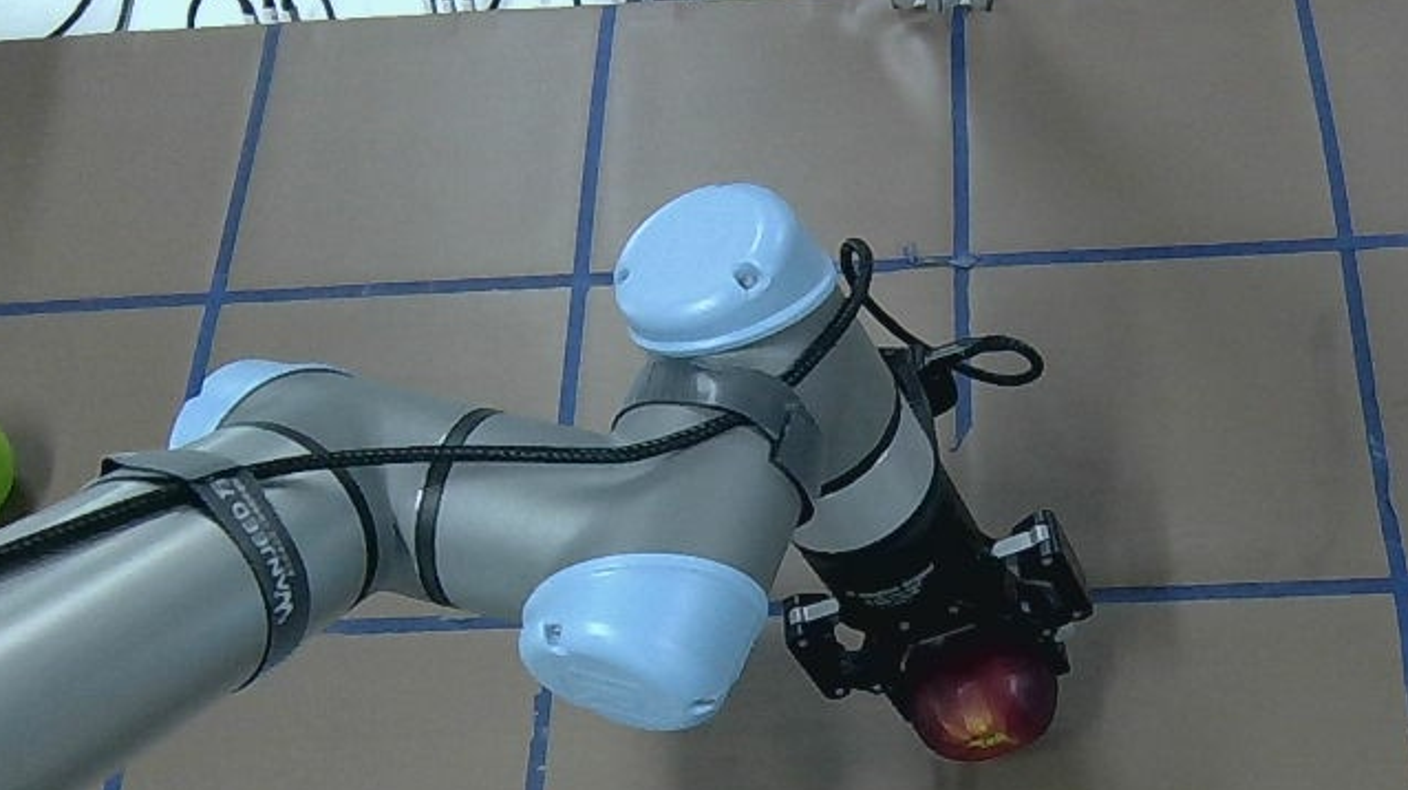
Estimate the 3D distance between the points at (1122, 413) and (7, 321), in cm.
72.4
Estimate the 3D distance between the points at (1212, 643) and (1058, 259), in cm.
28.1
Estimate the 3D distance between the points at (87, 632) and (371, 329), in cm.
61.9
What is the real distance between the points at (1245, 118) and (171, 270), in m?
0.72
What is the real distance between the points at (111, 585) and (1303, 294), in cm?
72.2
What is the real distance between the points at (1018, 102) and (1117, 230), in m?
0.12
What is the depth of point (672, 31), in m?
1.08
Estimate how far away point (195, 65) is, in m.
1.09
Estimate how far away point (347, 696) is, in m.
0.88
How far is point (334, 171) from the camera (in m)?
1.04
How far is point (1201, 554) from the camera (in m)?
0.89
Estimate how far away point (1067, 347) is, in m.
0.95
